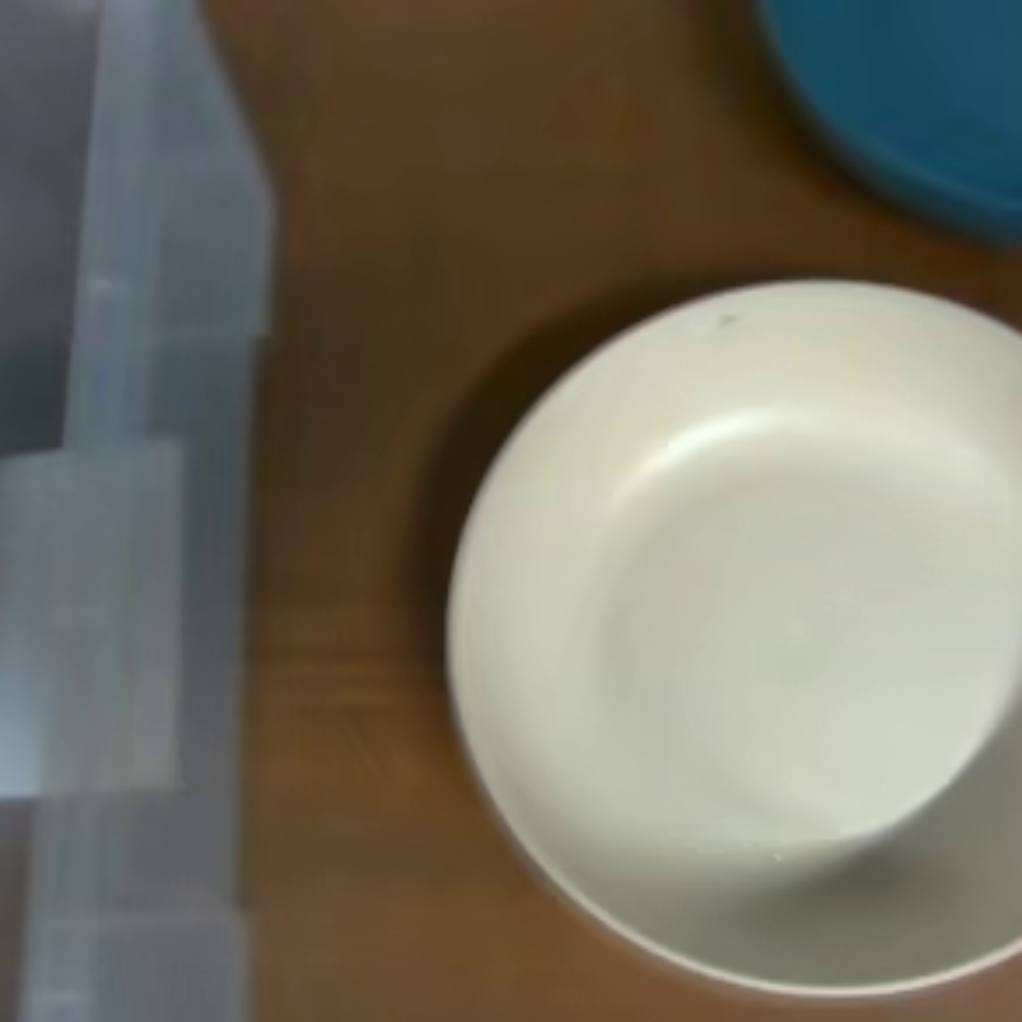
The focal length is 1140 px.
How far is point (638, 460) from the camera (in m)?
0.37
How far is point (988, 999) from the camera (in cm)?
32.7
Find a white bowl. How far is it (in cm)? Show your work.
Location: (824, 596)
Opposite edges: (827, 285), (827, 992)
Apparent size = 992 - 285 = 707 px
Actual size ≈ 20.5 cm
Distance from the camera = focal length · actual size / apparent size = 1140 · 20.5 / 707 = 33.1 cm
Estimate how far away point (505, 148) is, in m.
0.42
